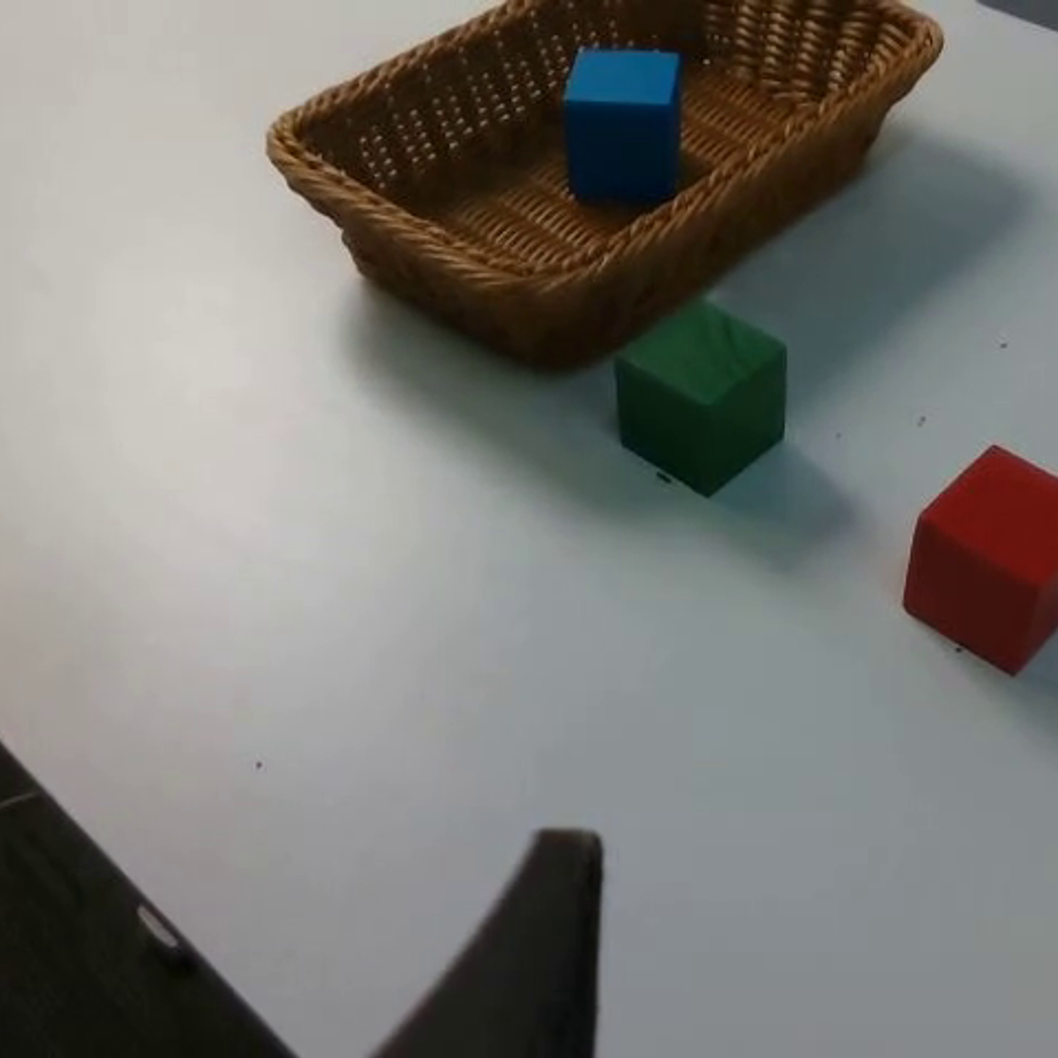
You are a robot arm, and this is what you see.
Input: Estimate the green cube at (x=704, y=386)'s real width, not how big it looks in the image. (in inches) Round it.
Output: 3 in
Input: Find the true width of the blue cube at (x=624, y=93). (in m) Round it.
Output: 0.05 m
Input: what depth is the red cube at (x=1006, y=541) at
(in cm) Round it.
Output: 46 cm
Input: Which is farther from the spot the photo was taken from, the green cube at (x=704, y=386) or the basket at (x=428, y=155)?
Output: the basket
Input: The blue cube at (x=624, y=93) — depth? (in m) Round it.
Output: 0.64 m
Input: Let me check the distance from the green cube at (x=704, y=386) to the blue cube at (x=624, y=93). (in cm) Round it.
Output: 20 cm
